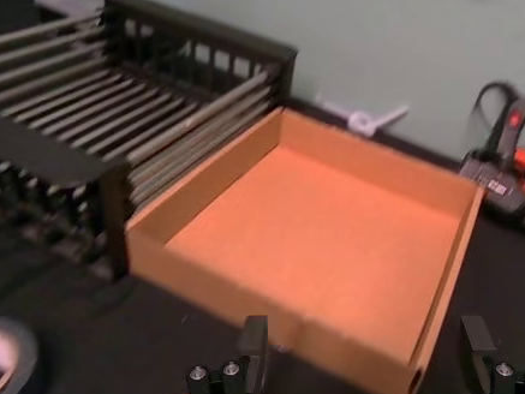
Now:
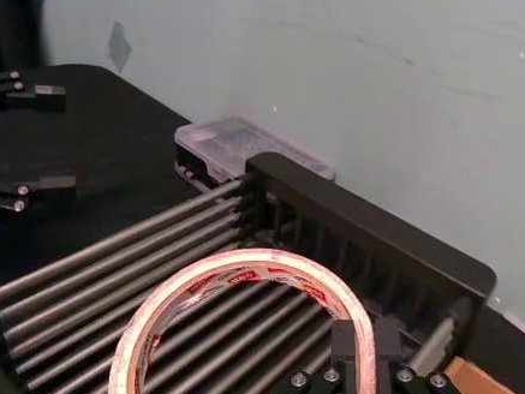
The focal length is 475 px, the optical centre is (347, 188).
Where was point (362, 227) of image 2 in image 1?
[200, 29]
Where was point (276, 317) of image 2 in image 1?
[145, 107]
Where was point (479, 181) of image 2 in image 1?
[290, 1]
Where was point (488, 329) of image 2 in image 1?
[311, 113]
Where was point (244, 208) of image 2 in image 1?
[108, 38]
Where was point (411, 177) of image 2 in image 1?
[244, 10]
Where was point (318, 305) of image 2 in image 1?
[179, 101]
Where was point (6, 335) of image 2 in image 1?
out of view
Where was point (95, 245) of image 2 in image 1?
out of view
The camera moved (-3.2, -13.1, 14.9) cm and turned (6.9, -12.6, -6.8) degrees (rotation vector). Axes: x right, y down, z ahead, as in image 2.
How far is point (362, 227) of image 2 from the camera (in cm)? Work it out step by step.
Match in image 1: (200, 29)
Lens distortion: small
Corrected for the turn = (200, 29) rotated by (-6.9, 12.6, 6.8) degrees = (327, 86)
Shift in y = 86 - 227 = -141 px
Pixels from centre = 86 - 188 = -102 px
Depth = (focal length × move down - pixels from centre × move ahead) / shift = (475 × (-13.1) - (-102) × 14.9) / (-141) = (-6222.5 - (-1519.8)) / (-141) = -4702.7 / (-141) = 33.4 cm
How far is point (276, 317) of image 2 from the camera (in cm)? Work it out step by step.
Match in image 1: (145, 107)
Lens distortion: small
Corrected for the turn = (145, 107) rotated by (-6.9, 12.6, 6.8) degrees = (268, 153)
Shift in y = 153 - 317 = -164 px
Pixels from centre = 153 - 188 = -35 px
Depth = (focal length × move down - pixels from centre × move ahead) / shift = (475 × (-13.1) - (-35) × 14.9) / (-164) = (-6222.5 - (-521.5)) / (-164) = -5701 / (-164) = 34.8 cm
